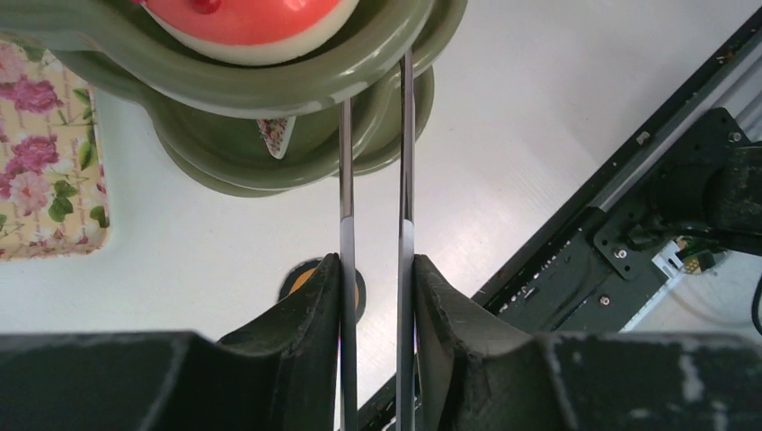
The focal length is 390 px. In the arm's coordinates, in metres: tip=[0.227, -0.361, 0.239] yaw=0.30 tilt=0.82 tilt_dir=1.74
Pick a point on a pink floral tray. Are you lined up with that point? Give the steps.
Pink floral tray: pixel (54, 206)
Spot straight below the gripper: (350, 218)
Error right in the picture ~ -0.262 m
Error up in the picture ~ 0.017 m
Picture right, in the arm's axes = (cos(yaw), sin(yaw)) = (cos(0.30), sin(0.30)) = (0.955, 0.296)
Picture up, in the arm's axes = (-sin(yaw), cos(yaw)) = (-0.296, 0.955)
Move = error right * picture right + error up * picture up = -0.262 * (0.955, 0.296) + 0.017 * (-0.296, 0.955) = (-0.255, -0.061) m
New position = tip + move = (0.227, -0.361) + (-0.255, -0.061) = (-0.028, -0.422) m
Length of the move = sqrt((-0.255)**2 + (-0.061)**2) = 0.262 m
Lined up (within 0.02 m)? 0.262 >= 0.02, so no
